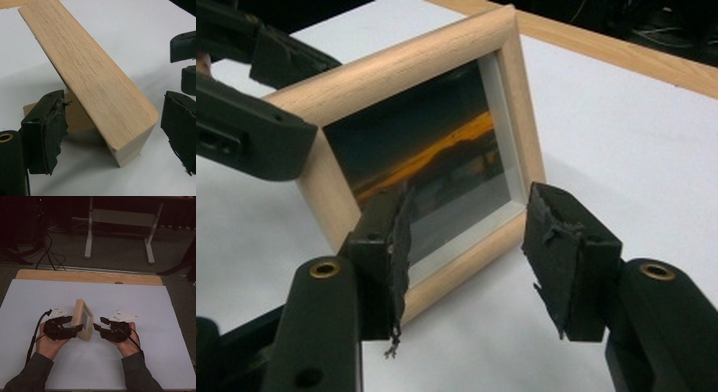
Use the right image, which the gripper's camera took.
- depth reading for the white sheet located at (658, 164): 26.2 centimetres
- further back: the spot at pixel (230, 232) or the spot at pixel (643, 138): the spot at pixel (643, 138)
- the spot at pixel (501, 93) or the spot at pixel (558, 306) in front: the spot at pixel (558, 306)
- range to the spot at pixel (551, 294): 8.9 centimetres
- range to the spot at pixel (441, 69): 15.2 centimetres
- camera depth of the spot at pixel (705, 242): 21.6 centimetres
